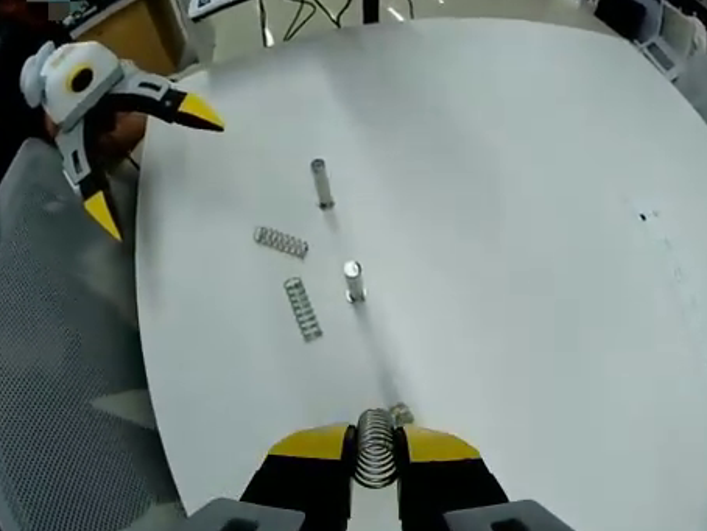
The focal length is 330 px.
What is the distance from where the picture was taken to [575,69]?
425 millimetres

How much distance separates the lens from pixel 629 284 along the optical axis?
0.263m

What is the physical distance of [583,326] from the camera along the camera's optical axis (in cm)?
25.1

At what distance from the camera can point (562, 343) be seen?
24.7 centimetres

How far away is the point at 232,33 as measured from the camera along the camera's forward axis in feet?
6.819

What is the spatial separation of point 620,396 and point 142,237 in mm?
525

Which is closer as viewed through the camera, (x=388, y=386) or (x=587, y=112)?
(x=388, y=386)

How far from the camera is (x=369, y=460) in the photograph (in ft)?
0.322

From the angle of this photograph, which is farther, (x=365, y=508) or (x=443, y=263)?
(x=443, y=263)

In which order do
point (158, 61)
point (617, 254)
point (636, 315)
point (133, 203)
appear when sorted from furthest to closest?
point (158, 61) > point (133, 203) > point (617, 254) > point (636, 315)

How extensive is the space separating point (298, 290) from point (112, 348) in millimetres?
204

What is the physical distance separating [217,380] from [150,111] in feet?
0.823

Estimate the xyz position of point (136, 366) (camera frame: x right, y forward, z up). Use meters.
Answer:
(-0.222, 0.270, -0.098)

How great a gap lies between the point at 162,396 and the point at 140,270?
0.136m

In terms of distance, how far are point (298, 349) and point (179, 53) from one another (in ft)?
7.798

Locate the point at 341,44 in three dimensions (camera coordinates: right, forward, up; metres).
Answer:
(-0.022, 0.443, 0.356)

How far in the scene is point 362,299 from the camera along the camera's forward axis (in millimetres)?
271

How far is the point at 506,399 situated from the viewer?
9.15 inches

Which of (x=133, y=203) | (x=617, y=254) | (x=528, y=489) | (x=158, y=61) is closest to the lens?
(x=528, y=489)

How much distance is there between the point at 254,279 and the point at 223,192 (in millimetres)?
114

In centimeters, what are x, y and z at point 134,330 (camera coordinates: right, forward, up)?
(-23.4, 29.1, -6.6)

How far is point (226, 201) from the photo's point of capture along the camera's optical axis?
1.066 ft

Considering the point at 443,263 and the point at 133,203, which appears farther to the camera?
the point at 133,203
